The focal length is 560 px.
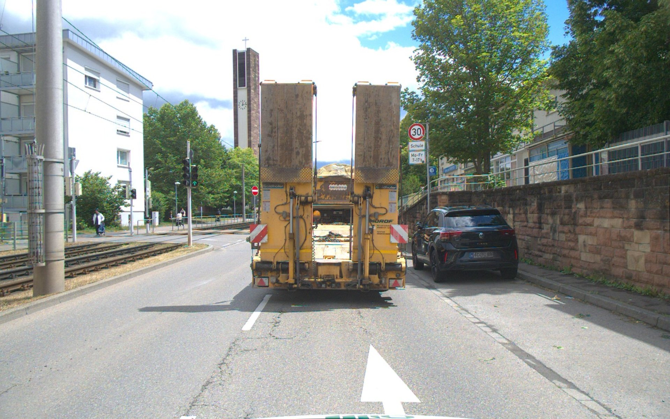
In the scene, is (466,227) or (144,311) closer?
(144,311)

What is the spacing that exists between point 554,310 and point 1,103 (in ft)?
152

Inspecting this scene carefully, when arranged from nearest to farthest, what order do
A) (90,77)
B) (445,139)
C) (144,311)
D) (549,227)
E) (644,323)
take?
(644,323)
(144,311)
(549,227)
(445,139)
(90,77)

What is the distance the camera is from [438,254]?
11768 millimetres

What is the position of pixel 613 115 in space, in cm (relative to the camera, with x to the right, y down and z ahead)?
(733, -233, 1510)

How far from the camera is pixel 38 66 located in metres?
10.1

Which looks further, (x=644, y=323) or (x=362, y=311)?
(x=362, y=311)

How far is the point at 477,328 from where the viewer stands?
739 centimetres

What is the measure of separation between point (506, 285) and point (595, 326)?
4018 mm

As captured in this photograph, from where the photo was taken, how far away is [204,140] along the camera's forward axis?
6363cm

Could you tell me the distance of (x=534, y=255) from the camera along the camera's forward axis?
1366 cm

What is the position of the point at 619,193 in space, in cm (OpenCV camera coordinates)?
(474, -20, 957)

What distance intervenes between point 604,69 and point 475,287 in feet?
25.9

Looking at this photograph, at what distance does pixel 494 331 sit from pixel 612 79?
8.26 m

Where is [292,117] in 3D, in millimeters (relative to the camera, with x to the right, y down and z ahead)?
(-754, -1329, 8853)

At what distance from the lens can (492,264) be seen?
1165 cm

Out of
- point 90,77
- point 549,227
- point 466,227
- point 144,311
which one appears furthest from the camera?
point 90,77

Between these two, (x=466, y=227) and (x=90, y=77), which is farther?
(x=90, y=77)

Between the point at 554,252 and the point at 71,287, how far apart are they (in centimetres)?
1023

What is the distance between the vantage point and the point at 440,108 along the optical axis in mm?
21542

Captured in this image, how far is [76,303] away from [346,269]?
14.3 feet

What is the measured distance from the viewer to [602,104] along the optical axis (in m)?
14.7

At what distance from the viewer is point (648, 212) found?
8692 mm
